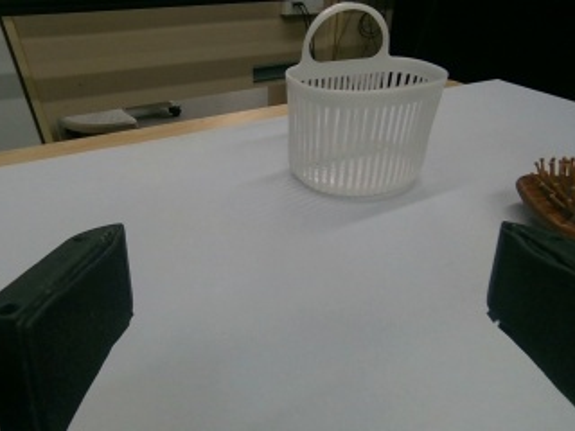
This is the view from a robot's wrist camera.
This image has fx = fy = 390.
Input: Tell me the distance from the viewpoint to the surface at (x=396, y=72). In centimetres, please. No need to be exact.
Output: 38 cm
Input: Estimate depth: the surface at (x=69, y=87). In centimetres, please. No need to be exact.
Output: 126 cm
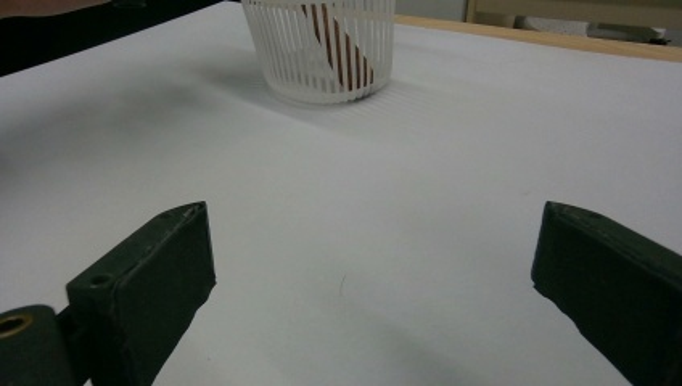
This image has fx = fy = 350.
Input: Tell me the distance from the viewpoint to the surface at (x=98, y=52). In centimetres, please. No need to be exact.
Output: 49 cm
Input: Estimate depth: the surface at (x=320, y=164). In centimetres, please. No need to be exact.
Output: 24 cm
